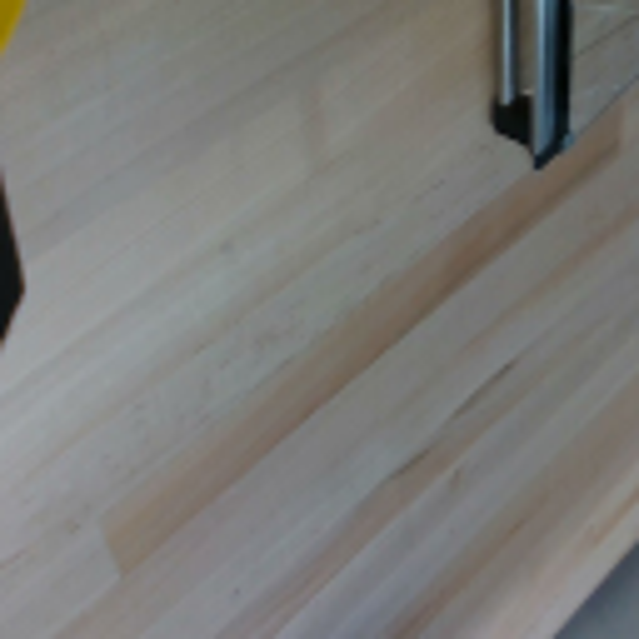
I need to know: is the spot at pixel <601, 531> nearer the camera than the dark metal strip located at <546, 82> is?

No

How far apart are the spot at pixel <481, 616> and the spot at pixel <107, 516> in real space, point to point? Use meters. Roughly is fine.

0.34

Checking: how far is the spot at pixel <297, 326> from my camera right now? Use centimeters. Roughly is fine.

33

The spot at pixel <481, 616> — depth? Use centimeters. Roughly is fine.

52

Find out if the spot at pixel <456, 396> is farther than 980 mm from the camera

No

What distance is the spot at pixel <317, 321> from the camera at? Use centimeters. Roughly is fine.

34

